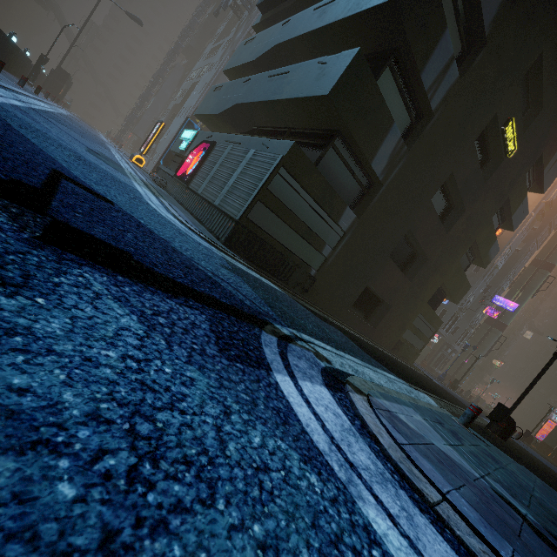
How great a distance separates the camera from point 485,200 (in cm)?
1461

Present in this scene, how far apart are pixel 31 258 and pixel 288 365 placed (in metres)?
1.92

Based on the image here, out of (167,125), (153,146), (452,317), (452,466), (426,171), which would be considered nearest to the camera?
(452,466)

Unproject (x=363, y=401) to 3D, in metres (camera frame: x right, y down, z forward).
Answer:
(0.88, 1.28, 2.89)

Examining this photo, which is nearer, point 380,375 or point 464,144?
point 380,375

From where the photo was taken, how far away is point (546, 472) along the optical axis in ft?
31.7

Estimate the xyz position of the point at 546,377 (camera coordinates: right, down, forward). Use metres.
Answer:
(70.02, 25.76, 72.62)

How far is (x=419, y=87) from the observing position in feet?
30.7

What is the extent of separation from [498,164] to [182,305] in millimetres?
17592

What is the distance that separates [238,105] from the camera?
1230 centimetres

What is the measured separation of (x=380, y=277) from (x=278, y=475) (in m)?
12.5

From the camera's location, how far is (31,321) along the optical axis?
3.42 feet

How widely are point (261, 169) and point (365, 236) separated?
507 cm

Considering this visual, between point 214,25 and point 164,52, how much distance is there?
52621 mm

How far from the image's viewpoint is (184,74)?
41.4m

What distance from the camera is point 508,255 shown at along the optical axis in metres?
29.4

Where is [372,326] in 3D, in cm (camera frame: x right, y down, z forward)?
(486, 251, 1448)

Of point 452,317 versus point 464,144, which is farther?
point 452,317

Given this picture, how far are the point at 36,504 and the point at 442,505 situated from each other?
230 cm

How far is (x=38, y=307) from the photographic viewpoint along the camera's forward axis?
3.71 feet

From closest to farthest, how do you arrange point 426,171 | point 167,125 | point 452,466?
point 452,466 → point 426,171 → point 167,125

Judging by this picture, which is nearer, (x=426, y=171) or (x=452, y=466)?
(x=452, y=466)

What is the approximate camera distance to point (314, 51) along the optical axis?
1098cm
